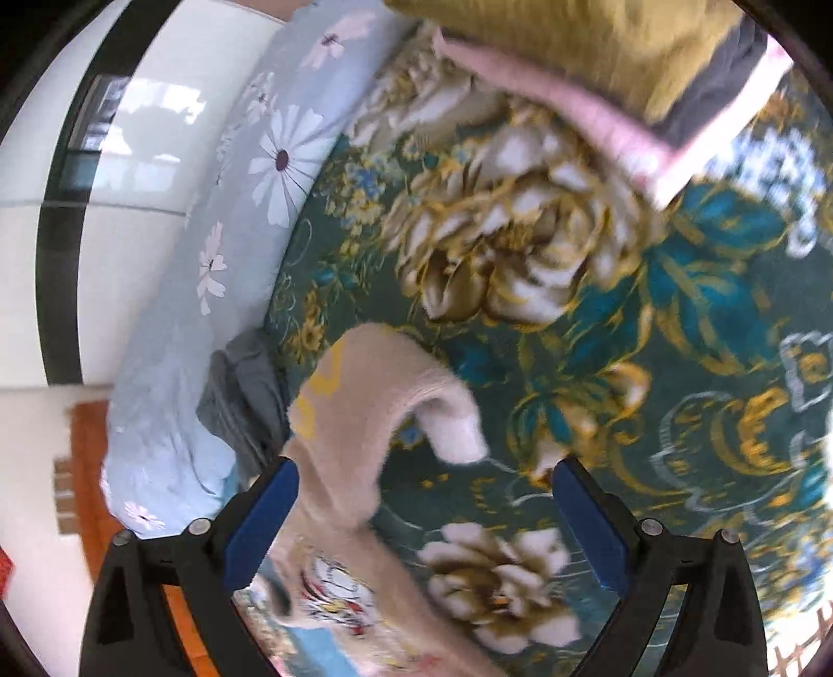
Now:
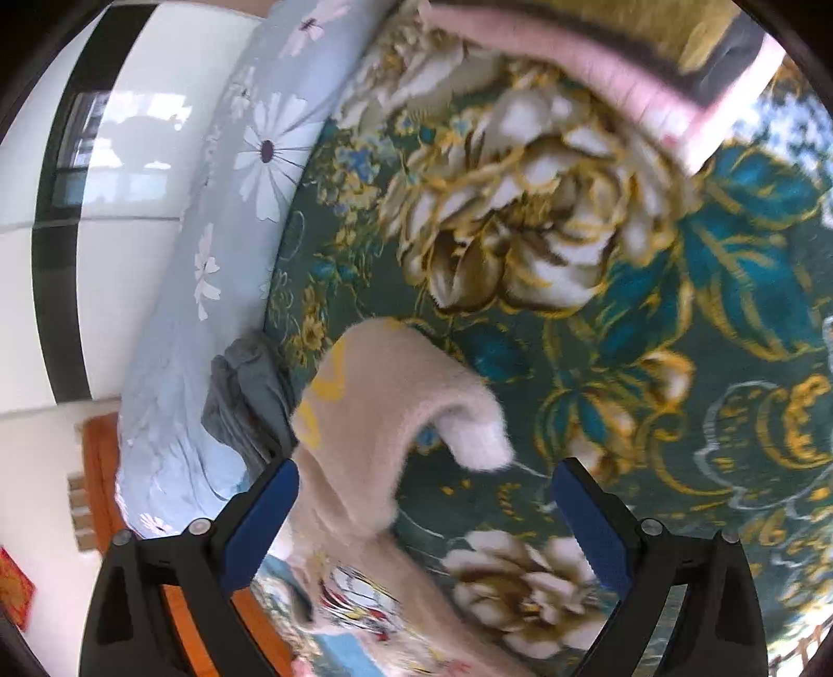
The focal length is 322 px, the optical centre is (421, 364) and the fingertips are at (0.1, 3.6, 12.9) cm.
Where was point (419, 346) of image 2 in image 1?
[409, 350]
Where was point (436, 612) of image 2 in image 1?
[411, 604]
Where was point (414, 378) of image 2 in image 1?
[403, 378]
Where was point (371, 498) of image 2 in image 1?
[357, 491]
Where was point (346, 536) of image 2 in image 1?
[330, 526]
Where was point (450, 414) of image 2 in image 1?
[434, 412]
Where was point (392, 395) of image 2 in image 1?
[383, 393]
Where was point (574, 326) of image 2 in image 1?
[545, 339]
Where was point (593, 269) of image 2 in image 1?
[565, 290]
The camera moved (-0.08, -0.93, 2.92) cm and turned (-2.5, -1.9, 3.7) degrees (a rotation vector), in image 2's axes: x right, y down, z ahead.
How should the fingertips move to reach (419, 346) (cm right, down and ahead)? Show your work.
Same point in image 1: (409, 350)
Lens distortion: too large to triangulate
Depth ≈ 19.3 cm
Right of the camera = (x - centre x) * depth / focal length = (419 - 421) * 19.3 / 322 = -0.1 cm
Down from the camera = (y - centre y) * depth / focal length = (346 - 364) * 19.3 / 322 = -1.1 cm
Offset = (right, down, depth) - fingertips = (-0.1, -1.1, 19.3) - (0.1, 3.6, 12.9) = (-0.2, -4.7, 6.4) cm
Between the fingers? no
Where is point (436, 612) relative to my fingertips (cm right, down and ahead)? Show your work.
Same point in image 1: (411, 604)
Lens distortion: too large to triangulate
Depth ≈ 24.4 cm
Right of the camera ≈ 1.4 cm
Down from the camera ≈ 24.0 cm
Offset = (right, down, depth) - fingertips = (1.4, 24.0, 24.4) - (0.1, 3.6, 12.9) = (1.3, 20.4, 11.5) cm
Between the fingers? no
